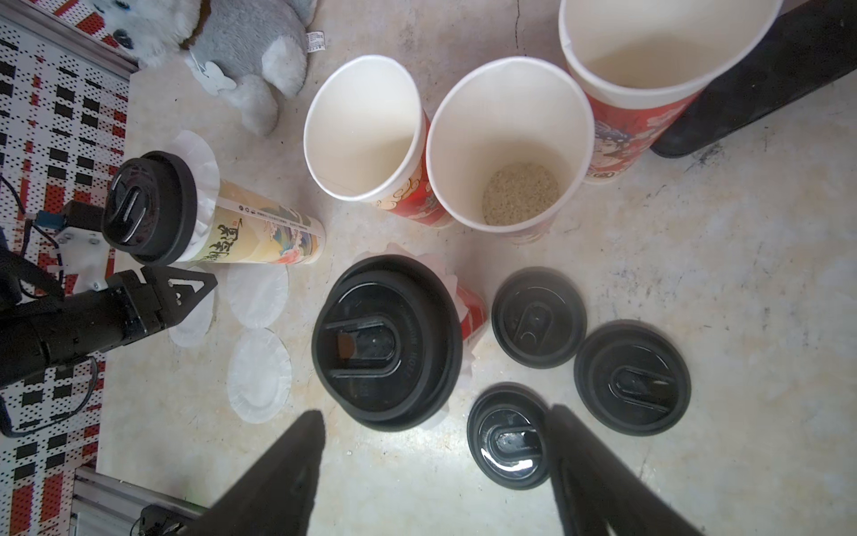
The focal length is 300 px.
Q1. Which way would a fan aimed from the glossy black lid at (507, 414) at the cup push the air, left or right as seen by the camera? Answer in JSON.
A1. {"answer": "left"}

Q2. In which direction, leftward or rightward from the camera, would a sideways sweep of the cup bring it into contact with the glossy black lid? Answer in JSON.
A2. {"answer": "rightward"}

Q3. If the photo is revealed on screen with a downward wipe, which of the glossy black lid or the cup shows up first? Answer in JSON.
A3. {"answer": "the cup"}

